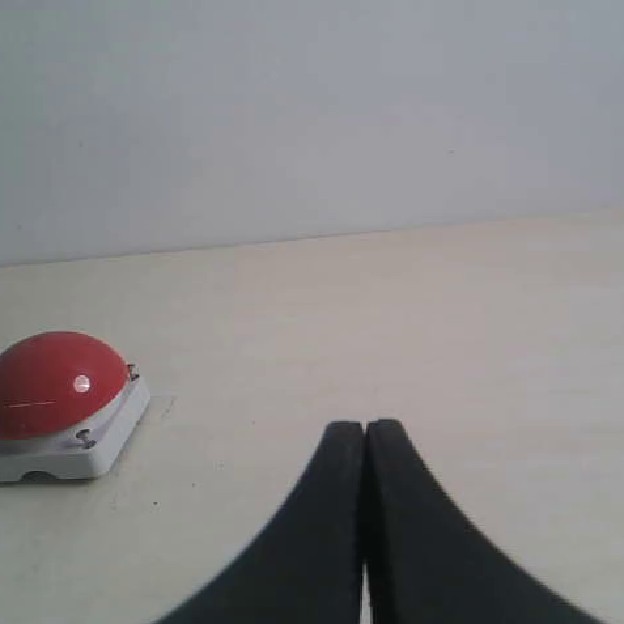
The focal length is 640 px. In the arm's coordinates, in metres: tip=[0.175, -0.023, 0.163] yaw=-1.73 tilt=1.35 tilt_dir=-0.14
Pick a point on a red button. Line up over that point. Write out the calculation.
Red button: at (46, 391)
Spot straight below the gripper: below the image
Error right in the image ≈ -0.198 m
Error up in the image ≈ 0.209 m
Image right, in the arm's axes = (cos(yaw), sin(yaw)) = (cos(-1.73), sin(-1.73)) = (-0.159, -0.987)
Image up, in the arm's axes = (-sin(yaw), cos(yaw)) = (0.987, -0.159)
Move = error right × image right + error up × image up = -0.198 × (-0.159, -0.987) + 0.209 × (0.987, -0.159) = (0.238, 0.162) m
Target = tip + move = (0.175, -0.023) + (0.238, 0.162) = (0.413, 0.139) m
Distance to move = √(0.238² + 0.162²) = 0.288 m
Lined up before the move (within 0.02 m)? 0.288 ≥ 0.02, so no
